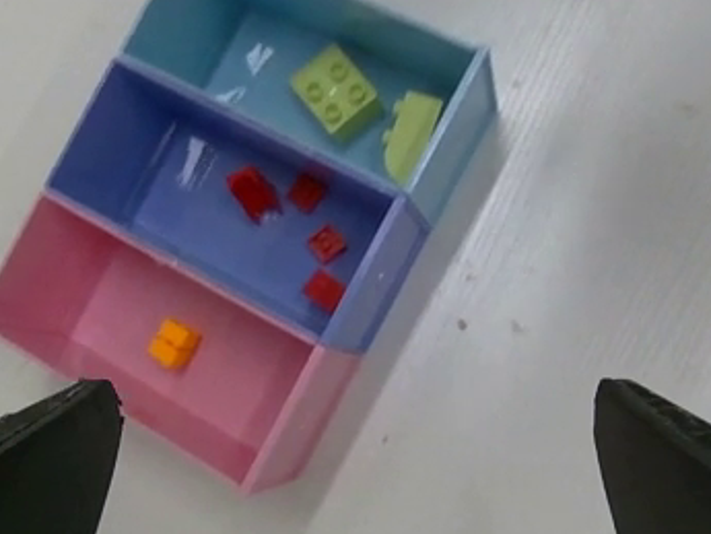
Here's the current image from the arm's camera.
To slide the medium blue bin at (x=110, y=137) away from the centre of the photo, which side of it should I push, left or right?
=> right
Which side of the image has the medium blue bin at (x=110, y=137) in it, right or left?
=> left
